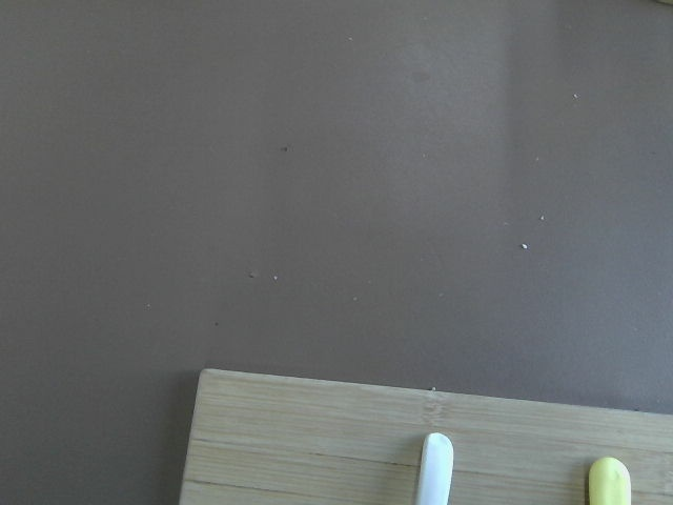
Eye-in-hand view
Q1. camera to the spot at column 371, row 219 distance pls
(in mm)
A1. 336mm

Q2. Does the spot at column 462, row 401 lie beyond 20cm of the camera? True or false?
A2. true

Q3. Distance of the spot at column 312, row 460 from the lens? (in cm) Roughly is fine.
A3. 28cm

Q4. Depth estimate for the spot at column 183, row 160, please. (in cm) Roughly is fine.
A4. 36cm

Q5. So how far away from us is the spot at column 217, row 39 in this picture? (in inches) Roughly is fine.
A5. 15in

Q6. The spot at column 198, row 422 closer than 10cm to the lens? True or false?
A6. false

